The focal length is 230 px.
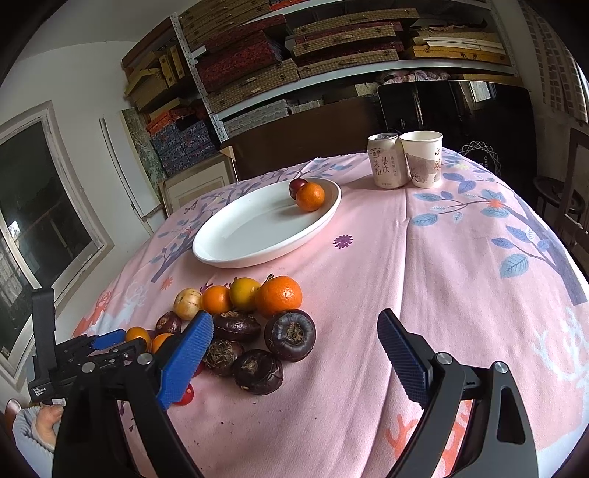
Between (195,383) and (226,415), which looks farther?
(195,383)

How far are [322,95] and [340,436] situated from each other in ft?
4.660

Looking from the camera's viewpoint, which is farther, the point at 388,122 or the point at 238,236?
the point at 388,122

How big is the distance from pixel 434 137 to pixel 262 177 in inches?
19.77

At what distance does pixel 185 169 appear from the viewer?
1335 mm

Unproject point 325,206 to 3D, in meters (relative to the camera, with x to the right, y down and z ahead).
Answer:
(0.047, -0.070, 0.350)

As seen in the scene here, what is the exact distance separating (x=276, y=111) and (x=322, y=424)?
132.8cm

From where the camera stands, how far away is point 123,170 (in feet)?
3.699

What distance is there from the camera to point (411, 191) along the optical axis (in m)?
0.326

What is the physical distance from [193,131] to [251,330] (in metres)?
1.514

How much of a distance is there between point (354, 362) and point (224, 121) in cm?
142.5

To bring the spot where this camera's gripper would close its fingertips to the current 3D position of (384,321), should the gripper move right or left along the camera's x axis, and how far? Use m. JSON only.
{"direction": "right", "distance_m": 0.041}

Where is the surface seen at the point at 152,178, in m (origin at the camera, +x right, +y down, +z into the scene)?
(-1.063, -0.535, 1.370)

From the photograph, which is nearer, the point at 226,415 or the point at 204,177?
the point at 226,415

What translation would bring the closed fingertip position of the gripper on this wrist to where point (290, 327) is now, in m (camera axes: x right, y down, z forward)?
(-0.006, 0.025, 0.047)

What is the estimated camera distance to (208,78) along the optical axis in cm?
89.0

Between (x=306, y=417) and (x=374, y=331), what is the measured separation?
0.089 meters

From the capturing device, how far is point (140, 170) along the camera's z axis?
1.259 metres

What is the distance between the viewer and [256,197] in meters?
0.463

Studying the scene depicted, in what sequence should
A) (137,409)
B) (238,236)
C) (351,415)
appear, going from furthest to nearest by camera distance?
1. (238,236)
2. (351,415)
3. (137,409)

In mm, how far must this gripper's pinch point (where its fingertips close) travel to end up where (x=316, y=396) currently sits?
73

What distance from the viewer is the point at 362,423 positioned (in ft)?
0.372

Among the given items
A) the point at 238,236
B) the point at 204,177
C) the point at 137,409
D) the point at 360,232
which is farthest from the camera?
the point at 204,177

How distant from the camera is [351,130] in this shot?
101.4 cm

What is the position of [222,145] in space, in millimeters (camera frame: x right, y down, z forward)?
(-442, -635, 1216)

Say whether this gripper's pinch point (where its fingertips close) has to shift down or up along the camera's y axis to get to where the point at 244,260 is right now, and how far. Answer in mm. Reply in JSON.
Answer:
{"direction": "up", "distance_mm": 25}

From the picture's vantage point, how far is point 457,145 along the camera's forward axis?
835 millimetres
